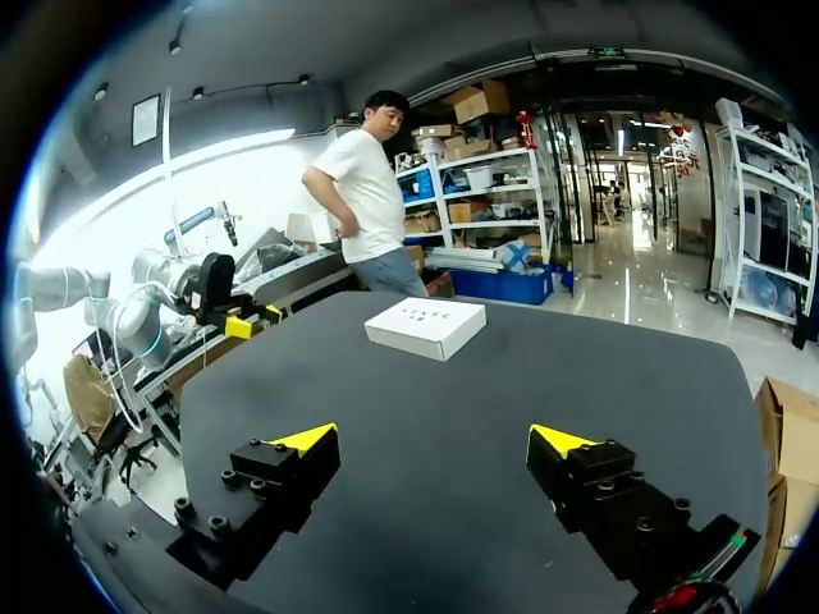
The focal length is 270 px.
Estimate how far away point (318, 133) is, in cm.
291.3
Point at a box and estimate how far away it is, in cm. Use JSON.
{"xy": [425, 326], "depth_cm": 49.0}
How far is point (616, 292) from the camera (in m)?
2.215
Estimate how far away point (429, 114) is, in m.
2.949
